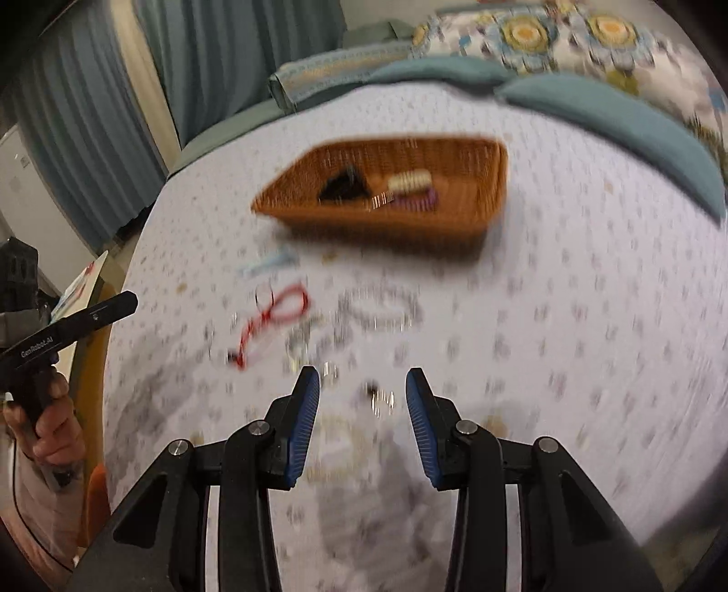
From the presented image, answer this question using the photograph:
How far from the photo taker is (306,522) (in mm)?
139

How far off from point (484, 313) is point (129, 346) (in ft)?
1.424

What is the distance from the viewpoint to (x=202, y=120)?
1585mm

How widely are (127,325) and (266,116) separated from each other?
1380 mm

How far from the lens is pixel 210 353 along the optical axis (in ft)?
0.819

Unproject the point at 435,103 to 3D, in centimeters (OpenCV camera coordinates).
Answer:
(20.7, -55.5, 60.7)

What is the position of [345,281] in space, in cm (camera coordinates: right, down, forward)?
(-1.5, -2.2, 27.5)

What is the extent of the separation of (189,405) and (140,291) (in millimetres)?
284

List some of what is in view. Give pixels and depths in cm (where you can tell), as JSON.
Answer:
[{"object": "red string bracelet", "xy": [273, 319]}, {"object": "blurred silvery chain", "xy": [378, 314]}, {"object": "pale blue clip", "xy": [269, 264], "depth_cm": 32.1}, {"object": "brown wicker basket", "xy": [494, 182], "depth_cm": 22.0}]

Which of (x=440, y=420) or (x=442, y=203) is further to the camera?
(x=442, y=203)

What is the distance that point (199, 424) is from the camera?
20.0 cm

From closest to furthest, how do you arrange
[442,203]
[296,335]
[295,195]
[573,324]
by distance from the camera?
[573,324], [296,335], [442,203], [295,195]

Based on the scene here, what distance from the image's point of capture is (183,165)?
1.065 m

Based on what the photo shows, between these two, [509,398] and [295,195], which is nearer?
[509,398]

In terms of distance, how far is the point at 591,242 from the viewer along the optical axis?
224mm

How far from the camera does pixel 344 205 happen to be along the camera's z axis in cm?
31.6

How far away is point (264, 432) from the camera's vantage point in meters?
0.072

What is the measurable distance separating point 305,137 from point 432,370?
0.684 m
